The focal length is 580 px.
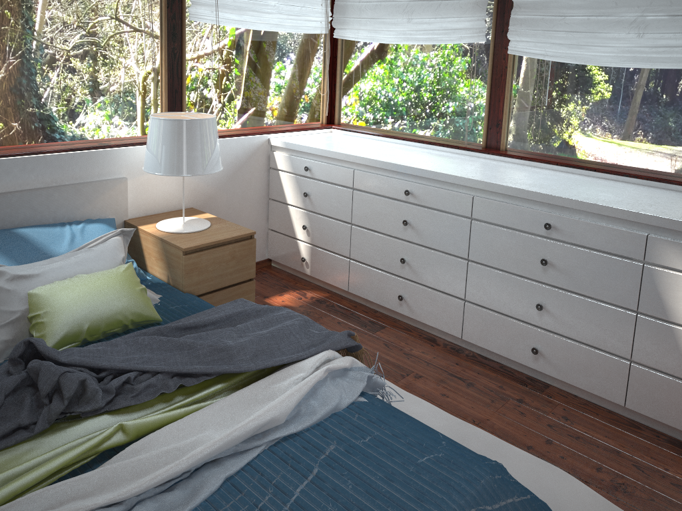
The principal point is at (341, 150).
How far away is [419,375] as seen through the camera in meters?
2.68

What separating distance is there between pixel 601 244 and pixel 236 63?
2.39 meters

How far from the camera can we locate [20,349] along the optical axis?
5.86 ft

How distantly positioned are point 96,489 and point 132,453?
14cm

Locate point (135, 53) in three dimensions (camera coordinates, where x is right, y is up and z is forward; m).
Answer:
(-1.14, 0.54, 3.23)

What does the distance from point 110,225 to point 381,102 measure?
6.47 feet

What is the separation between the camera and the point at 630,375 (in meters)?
2.37

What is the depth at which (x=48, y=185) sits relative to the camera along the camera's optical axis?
285cm

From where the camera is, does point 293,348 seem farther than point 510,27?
No

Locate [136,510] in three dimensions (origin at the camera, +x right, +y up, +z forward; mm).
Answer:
(-489, -862, 1388)

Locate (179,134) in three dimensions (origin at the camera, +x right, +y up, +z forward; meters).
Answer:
(-0.79, 0.08, 2.83)

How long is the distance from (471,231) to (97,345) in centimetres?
171

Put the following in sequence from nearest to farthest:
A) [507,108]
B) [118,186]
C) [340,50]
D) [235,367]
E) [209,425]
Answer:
[209,425] < [235,367] < [118,186] < [507,108] < [340,50]

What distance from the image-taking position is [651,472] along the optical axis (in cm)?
210

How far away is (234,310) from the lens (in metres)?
2.35

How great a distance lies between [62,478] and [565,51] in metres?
2.83

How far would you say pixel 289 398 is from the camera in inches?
69.3

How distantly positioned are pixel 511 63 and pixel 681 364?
69.7 inches

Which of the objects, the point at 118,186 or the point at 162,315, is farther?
the point at 118,186

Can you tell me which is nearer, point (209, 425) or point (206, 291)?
point (209, 425)

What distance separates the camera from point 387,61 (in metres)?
4.00

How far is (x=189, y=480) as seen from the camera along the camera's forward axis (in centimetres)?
153

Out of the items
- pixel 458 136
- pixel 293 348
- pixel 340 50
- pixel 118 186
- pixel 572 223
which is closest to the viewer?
pixel 293 348
